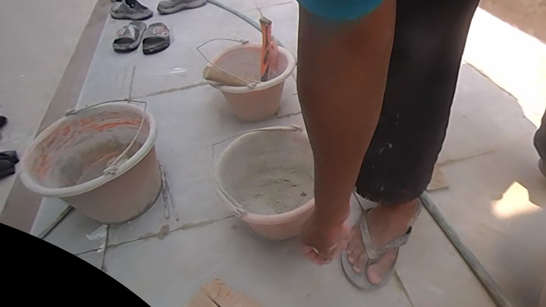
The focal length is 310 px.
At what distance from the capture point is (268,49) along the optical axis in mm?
905

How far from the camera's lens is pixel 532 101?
36.37 inches

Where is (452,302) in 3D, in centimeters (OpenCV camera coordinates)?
(32.7, 27.2, 56.9)

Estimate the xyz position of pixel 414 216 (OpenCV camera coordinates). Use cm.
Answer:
(30.5, 13.5, 67.3)

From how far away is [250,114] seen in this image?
0.99m

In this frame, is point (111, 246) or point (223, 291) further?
point (111, 246)

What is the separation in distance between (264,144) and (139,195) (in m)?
0.36

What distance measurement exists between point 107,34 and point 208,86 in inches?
30.66

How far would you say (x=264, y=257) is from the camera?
0.68 metres

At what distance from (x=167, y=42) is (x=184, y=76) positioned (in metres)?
0.31

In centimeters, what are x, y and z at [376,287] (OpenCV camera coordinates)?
(19.8, 25.7, 59.8)

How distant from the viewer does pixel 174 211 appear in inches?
30.41

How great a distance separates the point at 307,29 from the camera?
0.28m

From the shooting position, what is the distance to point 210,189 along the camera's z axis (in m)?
0.82

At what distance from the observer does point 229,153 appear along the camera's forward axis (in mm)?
680

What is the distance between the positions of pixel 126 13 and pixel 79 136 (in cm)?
103.5

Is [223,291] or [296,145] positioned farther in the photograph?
[296,145]

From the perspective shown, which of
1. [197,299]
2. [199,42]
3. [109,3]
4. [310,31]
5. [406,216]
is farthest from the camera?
[109,3]

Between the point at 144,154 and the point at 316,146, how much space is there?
432 millimetres

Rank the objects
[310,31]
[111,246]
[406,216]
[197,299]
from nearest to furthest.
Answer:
[310,31]
[197,299]
[406,216]
[111,246]

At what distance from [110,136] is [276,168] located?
45.4 cm

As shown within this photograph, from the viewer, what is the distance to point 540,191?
2.337ft
